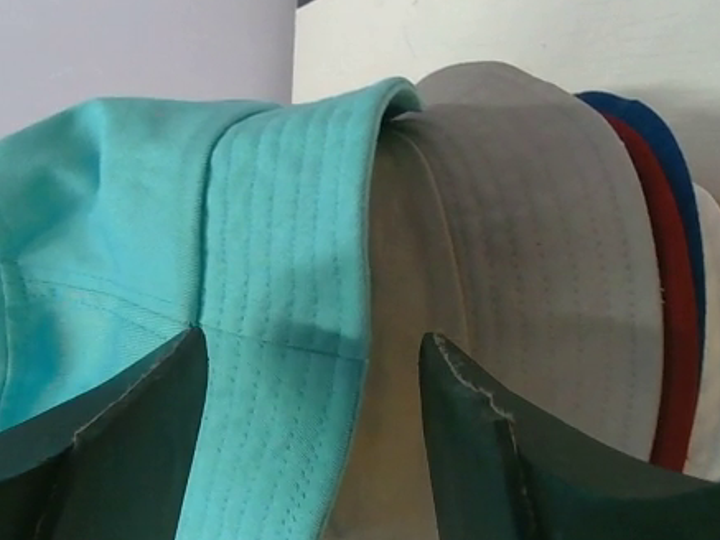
What depth would a depth sensor at the camera report for the spot at <32, 430>? Answer in cm. A rough figure will do. Format: JSON
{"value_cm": 8}
Range to the spot at <373, 122>? Answer in cm. A rough figure will do. Format: JSON
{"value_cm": 15}
How far does the camera sit from the spot at <229, 13>? Answer in cm. A rough figure will do. Format: JSON
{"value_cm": 83}
Between the spot at <25, 259> and the spot at <43, 74>, what's the distance? Answer in cm. A rough figure will do. Format: JSON
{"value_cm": 68}
So how far away from us is the spot at <25, 259> in this picture? Answer in cm. A rough figure will do. Format: JSON
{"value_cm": 19}
Which sits closer to the camera, the spot at <43, 74> or the spot at <580, 369>, in this frame? Format: JSON
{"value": "spot at <580, 369>"}
